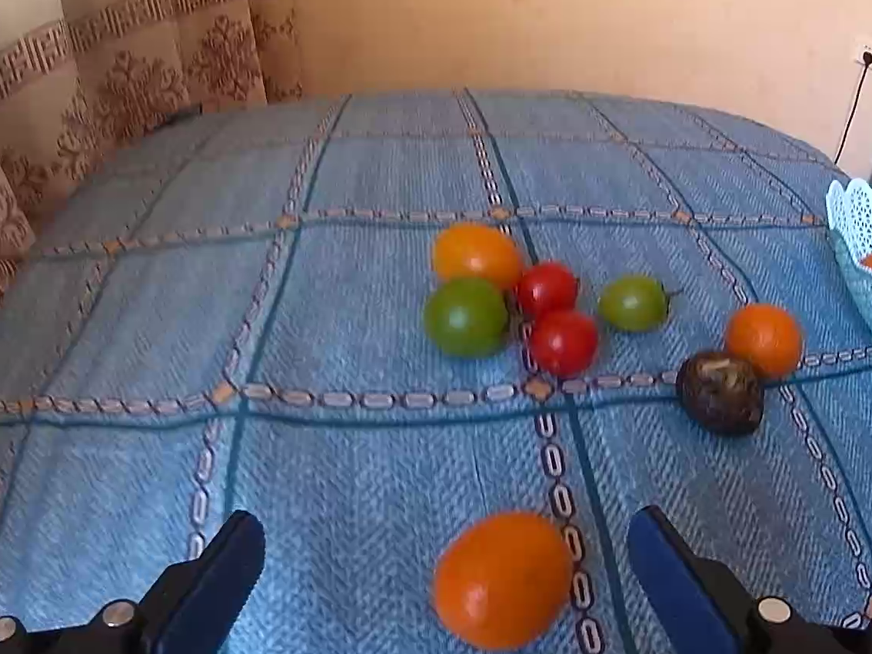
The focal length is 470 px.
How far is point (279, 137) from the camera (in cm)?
34.1
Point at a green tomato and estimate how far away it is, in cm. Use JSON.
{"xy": [465, 314], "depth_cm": 18.1}
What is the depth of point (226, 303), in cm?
21.5
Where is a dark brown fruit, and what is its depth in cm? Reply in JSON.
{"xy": [717, 387], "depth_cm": 16.4}
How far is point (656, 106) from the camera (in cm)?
43.4
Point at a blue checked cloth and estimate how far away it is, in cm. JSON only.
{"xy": [209, 339], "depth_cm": 20.0}
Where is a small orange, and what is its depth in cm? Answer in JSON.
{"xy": [504, 578], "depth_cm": 11.4}
